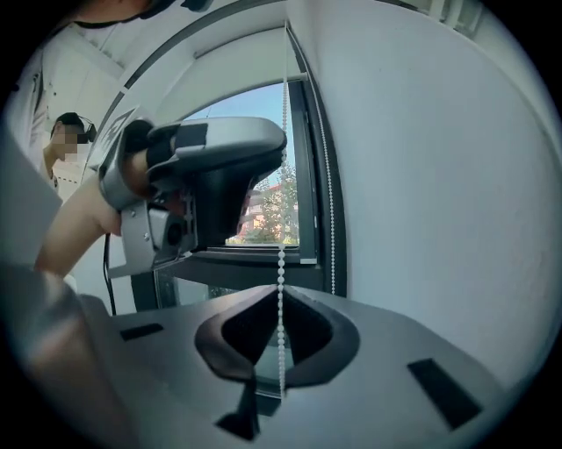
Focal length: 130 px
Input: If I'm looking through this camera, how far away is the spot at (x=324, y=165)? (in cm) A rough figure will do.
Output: The spot at (x=324, y=165) sits about 22 centimeters away.
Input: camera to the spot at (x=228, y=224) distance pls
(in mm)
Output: About 128 millimeters.
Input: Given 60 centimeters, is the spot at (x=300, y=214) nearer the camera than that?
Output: yes
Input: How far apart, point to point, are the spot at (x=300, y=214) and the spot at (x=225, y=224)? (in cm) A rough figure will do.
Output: 17 centimeters or so.
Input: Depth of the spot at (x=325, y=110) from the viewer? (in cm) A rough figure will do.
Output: Close to 24 centimeters.
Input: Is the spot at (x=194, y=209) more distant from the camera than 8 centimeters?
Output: yes
